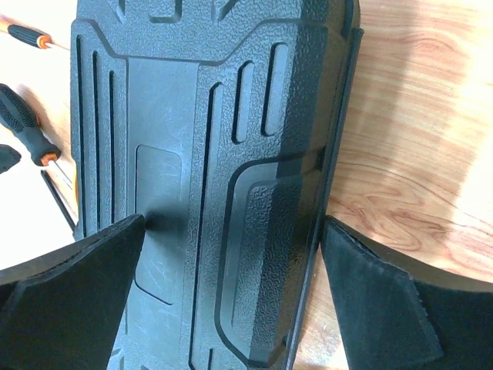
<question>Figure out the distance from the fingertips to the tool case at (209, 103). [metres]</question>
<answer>Measured at the fingertips, my distance to the tool case at (209, 103) is 0.060 m.</answer>
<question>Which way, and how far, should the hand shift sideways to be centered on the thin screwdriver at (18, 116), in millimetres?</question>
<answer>To line the gripper up with the thin screwdriver at (18, 116), it needs to move 212 mm left.</answer>
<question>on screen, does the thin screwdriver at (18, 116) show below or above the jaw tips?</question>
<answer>The thin screwdriver at (18, 116) appears above the jaw tips in the photo.</answer>
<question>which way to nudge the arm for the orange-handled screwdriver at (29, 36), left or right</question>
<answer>Horizontally, the orange-handled screwdriver at (29, 36) is offset from the gripper to the left.</answer>
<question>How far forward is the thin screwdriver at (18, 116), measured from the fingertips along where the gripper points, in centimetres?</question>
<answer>The approach-axis offset between the TCP and the thin screwdriver at (18, 116) is 15.2 cm.</answer>
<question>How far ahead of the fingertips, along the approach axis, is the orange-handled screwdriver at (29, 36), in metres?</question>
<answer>Along the gripper's pointing direction, the orange-handled screwdriver at (29, 36) lies ahead of the fingertips by 0.189 m.</answer>
